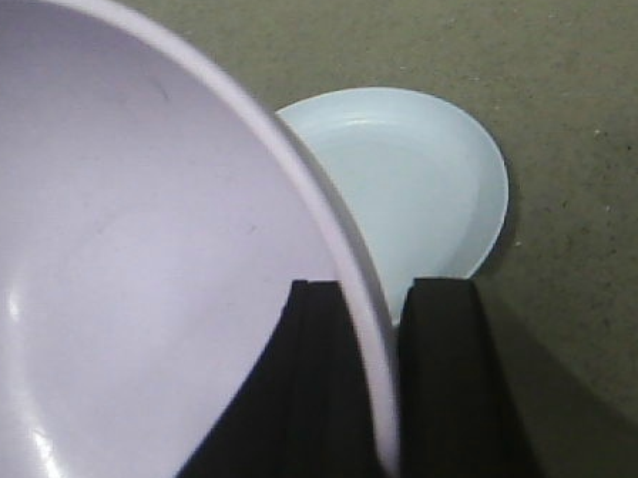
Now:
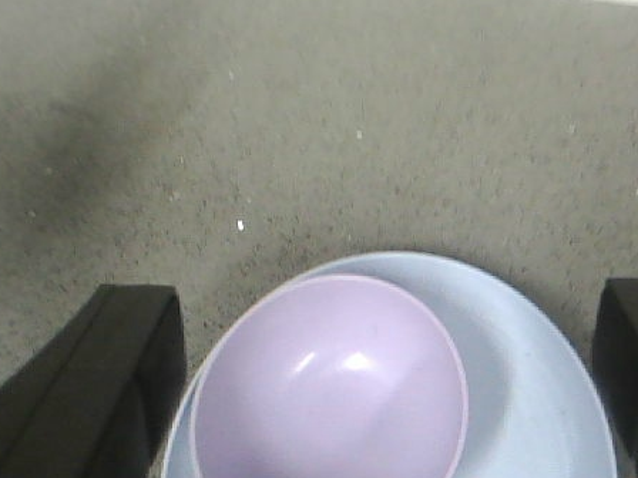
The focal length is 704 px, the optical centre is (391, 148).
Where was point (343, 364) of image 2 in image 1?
hidden
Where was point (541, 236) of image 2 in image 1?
[440, 79]
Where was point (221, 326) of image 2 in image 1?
hidden
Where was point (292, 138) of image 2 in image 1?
[244, 60]
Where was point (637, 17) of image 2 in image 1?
out of view
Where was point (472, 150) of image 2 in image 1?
[382, 43]
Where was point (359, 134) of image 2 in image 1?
[296, 48]
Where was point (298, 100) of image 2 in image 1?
[244, 37]
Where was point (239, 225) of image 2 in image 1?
hidden
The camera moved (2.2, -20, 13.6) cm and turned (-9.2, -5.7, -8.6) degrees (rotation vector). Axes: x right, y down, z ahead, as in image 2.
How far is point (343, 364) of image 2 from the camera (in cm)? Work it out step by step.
Match in image 1: hidden, so can't triangulate
Depth by eye ~ 39.4 cm
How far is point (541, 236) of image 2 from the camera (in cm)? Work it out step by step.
Match in image 1: (440, 79)
Lens distortion: small
Corrected for the turn = (440, 79) rotated by (9.2, 5.7, 8.6) degrees = (532, -25)
Parallax in y = -25 - 236 = -261 px
Pixels from centre = -25 - 148 = -173 px
Depth = (focal length * move down - pixels from centre * move ahead) / parallax = (704 * (-20) - (-173) * 13.6) / (-261) = (-14080 - (-2352.8)) / (-261) = -11727.2 / (-261) = 44.9 cm
